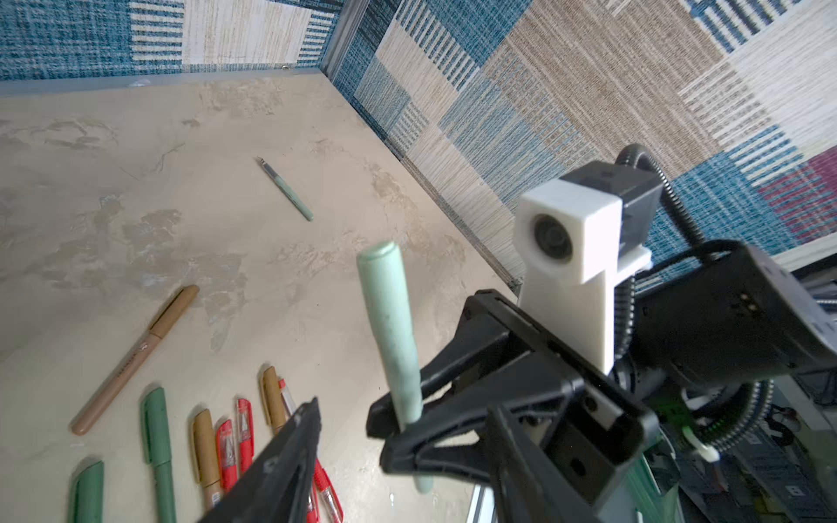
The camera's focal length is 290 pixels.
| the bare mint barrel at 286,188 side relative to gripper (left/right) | Left. |
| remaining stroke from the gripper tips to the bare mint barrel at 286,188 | 0.40 meters. |
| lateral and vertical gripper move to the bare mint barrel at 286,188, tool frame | Left by 0.18 meters and down by 0.04 meters. |
